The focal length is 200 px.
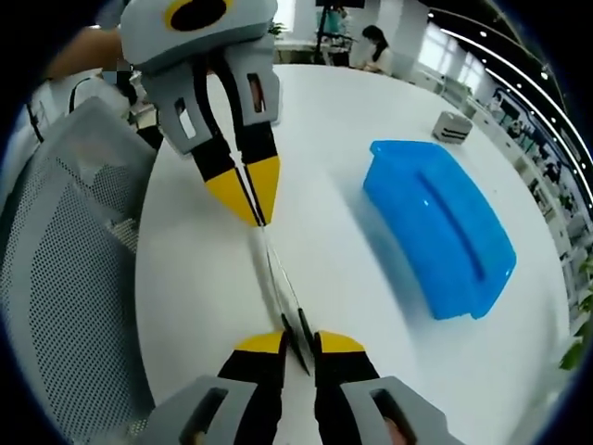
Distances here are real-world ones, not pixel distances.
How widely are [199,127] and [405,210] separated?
0.16m

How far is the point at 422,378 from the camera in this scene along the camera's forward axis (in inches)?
4.15

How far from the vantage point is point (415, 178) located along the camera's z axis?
20.8 centimetres

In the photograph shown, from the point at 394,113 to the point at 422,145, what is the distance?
0.23 metres

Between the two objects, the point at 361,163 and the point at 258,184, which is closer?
the point at 258,184

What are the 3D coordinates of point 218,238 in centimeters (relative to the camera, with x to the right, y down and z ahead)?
(-6.7, 0.1, 15.4)

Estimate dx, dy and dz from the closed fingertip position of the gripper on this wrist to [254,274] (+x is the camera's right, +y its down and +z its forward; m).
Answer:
(-0.037, -0.034, 0.017)

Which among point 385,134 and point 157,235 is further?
point 385,134

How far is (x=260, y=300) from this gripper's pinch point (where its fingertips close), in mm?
36

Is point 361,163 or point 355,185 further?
point 361,163

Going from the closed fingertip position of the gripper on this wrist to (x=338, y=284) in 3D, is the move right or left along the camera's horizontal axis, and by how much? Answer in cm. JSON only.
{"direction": "right", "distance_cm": 2.6}

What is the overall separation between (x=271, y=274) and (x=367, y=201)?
0.12 m

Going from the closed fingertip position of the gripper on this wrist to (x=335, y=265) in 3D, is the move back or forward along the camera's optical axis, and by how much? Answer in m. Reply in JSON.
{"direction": "forward", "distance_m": 0.025}

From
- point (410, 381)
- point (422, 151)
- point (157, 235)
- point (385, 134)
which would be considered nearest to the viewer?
point (410, 381)

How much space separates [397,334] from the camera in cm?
12.5

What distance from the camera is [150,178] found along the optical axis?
18.5cm

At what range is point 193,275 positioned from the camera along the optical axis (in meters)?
0.14

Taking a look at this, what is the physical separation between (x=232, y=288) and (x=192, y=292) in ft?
0.11

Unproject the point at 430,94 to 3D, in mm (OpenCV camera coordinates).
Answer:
(619, -676, 578)

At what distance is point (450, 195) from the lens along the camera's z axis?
179 mm

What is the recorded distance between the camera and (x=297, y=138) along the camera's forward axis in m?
0.23

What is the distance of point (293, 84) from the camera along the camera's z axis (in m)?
0.35

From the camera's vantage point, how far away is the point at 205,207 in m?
0.17

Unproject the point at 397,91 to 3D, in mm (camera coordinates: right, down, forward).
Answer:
(321, -475, 445)

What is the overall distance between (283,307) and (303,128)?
0.754ft

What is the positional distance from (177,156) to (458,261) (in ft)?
1.17

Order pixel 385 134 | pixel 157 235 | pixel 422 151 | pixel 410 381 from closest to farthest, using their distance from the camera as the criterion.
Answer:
pixel 410 381
pixel 157 235
pixel 422 151
pixel 385 134
